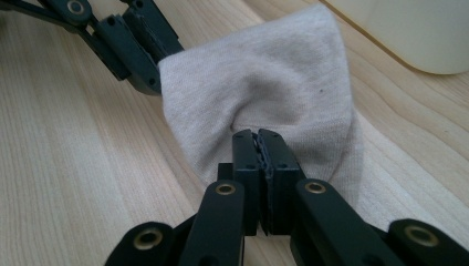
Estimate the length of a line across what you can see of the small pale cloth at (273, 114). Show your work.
Actual size ≈ 6.6 cm
Opposite edges: (174, 134), (352, 100)
Size in pixels = √((352 - 174)² + (134 - 100)²) = 181 px
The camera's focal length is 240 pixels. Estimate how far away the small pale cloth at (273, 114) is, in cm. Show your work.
Depth = focal length · actual size / size in pixels = 240 · 6.6 / 181 = 8.8 cm
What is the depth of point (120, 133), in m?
0.14
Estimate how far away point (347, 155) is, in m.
0.09
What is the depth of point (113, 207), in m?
0.12
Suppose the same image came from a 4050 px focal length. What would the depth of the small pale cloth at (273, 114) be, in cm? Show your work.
Depth = focal length · actual size / size in pixels = 4050 · 6.6 / 181 = 147.7 cm
